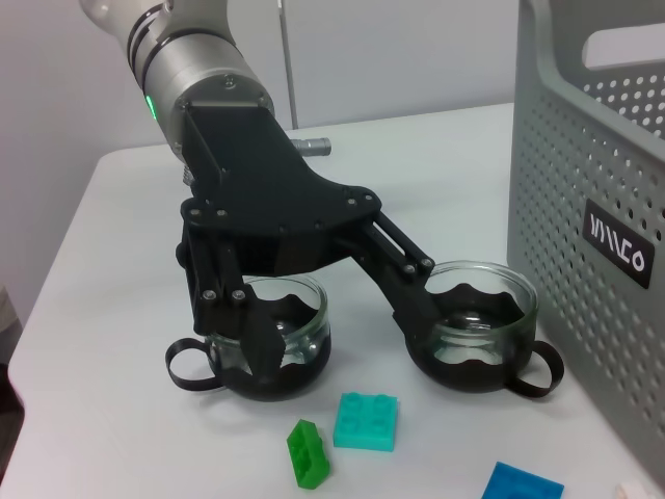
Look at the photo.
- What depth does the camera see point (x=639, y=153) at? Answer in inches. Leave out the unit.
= 10.4
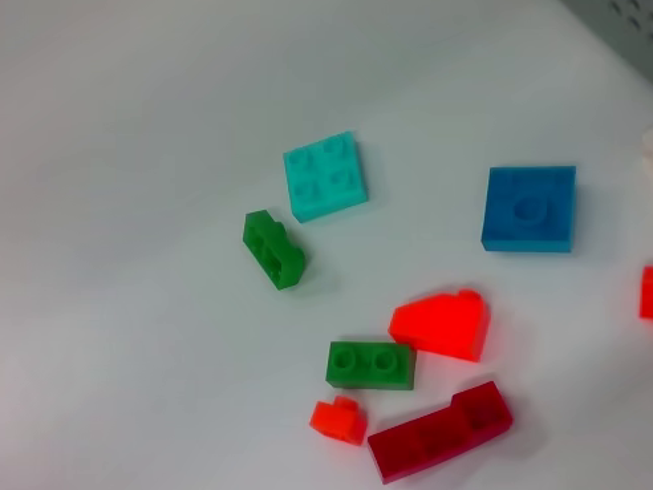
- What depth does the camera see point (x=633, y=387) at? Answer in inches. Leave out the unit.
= 10.5
